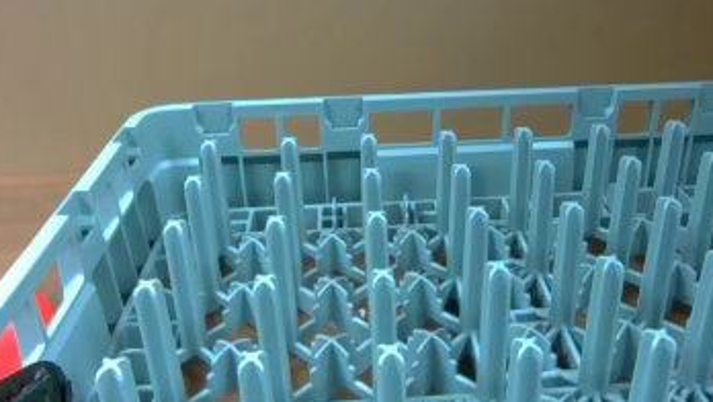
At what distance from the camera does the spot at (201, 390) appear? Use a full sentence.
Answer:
From the lens, the spot at (201, 390) is about 36 cm away.
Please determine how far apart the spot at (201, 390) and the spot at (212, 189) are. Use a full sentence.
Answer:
The vector from the spot at (201, 390) to the spot at (212, 189) has a length of 15 cm.
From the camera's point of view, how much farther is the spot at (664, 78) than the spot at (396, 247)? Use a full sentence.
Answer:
The range offset of the spot at (664, 78) beyond the spot at (396, 247) is 17 cm.
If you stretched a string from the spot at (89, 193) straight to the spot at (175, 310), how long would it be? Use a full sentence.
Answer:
The straight-line distance between the spot at (89, 193) and the spot at (175, 310) is 8 cm.
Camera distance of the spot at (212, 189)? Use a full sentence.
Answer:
The z-distance from the camera to the spot at (212, 189) is 47 cm.
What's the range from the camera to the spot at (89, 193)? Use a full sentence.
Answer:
The range from the camera to the spot at (89, 193) is 37 cm.
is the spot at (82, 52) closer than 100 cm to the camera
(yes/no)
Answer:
Yes.
